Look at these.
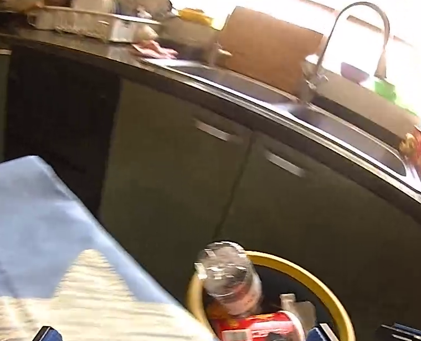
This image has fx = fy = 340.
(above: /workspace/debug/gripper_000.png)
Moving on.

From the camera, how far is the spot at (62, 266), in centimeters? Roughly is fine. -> 29 centimeters.
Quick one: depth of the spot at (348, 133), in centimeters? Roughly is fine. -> 102 centimeters.
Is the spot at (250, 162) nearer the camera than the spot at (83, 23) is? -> Yep.
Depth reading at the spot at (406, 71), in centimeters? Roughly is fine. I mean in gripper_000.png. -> 107 centimeters.
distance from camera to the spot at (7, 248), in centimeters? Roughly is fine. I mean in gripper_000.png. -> 28 centimeters.
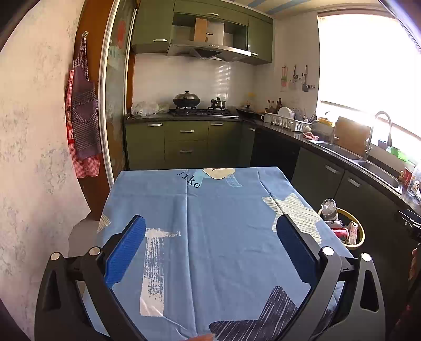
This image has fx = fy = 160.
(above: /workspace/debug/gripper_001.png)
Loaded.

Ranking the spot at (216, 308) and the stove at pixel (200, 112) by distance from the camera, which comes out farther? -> The stove at pixel (200, 112).
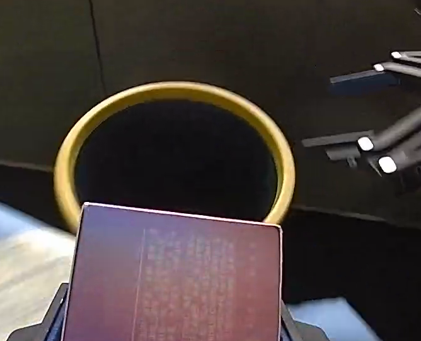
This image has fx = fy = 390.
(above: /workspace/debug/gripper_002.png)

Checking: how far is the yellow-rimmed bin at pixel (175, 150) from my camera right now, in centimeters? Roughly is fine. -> 49 centimeters.
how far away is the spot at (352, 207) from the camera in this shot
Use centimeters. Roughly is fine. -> 107 centimeters.
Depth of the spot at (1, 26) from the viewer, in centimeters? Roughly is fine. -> 69 centimeters.
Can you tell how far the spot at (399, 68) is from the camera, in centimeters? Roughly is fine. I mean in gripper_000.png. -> 108 centimeters.
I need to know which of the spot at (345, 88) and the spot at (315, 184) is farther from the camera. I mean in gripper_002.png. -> The spot at (315, 184).
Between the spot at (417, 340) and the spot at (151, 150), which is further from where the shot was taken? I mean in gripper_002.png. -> The spot at (417, 340).
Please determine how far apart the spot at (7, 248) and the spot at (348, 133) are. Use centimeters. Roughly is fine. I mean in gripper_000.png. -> 100 centimeters.
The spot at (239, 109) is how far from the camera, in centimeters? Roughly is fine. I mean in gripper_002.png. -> 43 centimeters.
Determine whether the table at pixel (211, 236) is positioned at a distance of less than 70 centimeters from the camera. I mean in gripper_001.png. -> Yep.
